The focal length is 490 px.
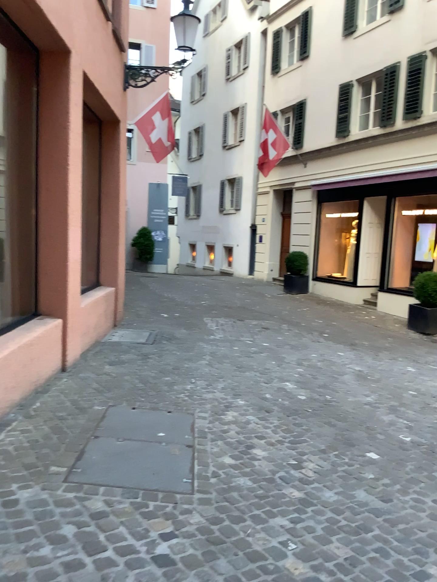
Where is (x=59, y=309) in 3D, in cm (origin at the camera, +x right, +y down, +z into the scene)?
(-157, 24, 481)

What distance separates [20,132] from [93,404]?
2.70 metres

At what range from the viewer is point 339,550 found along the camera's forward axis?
2312mm

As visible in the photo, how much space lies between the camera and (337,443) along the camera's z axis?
12.2 feet

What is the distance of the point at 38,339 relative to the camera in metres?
4.20

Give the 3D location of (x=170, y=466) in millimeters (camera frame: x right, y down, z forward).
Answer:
(-288, 1116, 2982)

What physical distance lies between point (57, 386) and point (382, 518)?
2.87 metres

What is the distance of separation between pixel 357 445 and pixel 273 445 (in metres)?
0.69

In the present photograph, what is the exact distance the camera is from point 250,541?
2287 mm

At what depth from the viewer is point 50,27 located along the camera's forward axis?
412cm

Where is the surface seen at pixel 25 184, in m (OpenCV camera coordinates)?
(-1.89, -0.99, 4.77)

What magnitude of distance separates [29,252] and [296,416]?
3011mm

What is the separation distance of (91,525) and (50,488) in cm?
40

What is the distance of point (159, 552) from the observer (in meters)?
2.12

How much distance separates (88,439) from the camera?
324cm

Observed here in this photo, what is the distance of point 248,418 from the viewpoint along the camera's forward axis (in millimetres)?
4047

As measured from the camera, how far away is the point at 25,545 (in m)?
2.04
